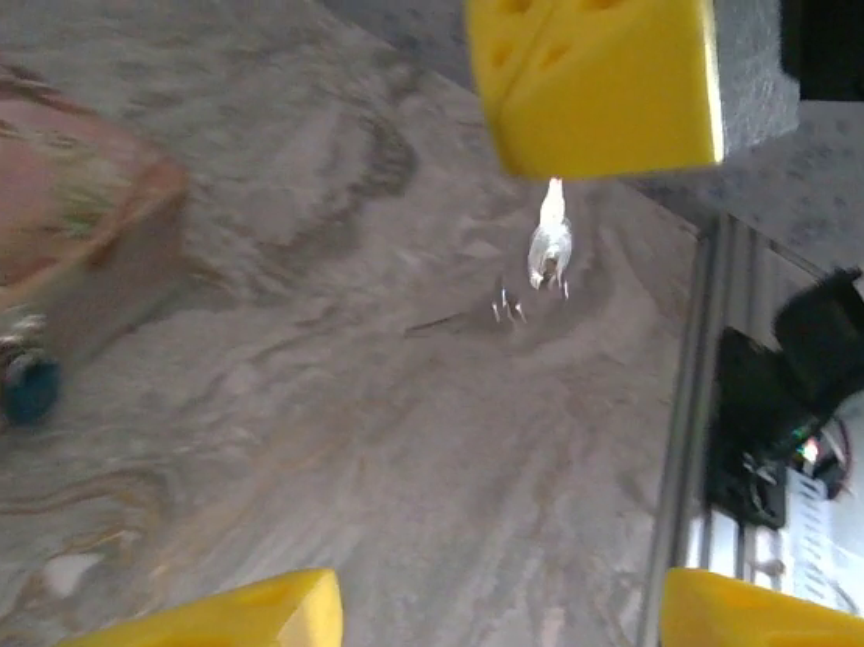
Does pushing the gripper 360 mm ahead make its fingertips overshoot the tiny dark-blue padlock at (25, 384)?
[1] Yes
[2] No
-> [1]
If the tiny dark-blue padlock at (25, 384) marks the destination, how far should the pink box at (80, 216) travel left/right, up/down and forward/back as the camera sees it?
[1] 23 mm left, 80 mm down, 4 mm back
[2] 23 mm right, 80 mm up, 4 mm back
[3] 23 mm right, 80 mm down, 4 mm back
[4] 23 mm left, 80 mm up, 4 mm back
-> [1]
